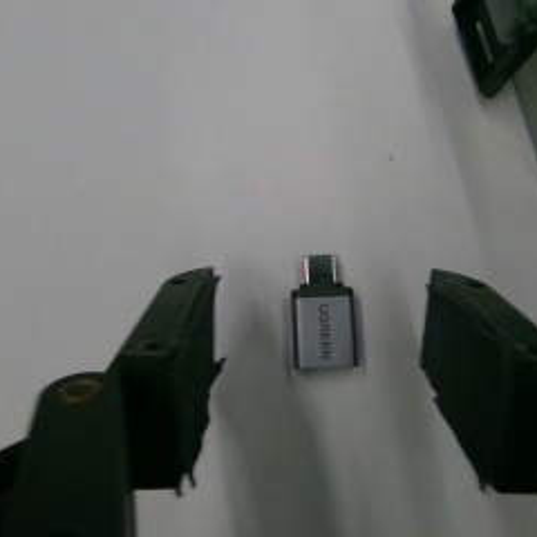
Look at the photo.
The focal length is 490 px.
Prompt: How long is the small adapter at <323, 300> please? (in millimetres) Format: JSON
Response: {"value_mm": 26}

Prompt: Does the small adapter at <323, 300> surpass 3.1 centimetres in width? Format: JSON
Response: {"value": false}

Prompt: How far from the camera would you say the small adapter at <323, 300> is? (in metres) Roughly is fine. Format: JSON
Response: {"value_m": 0.11}

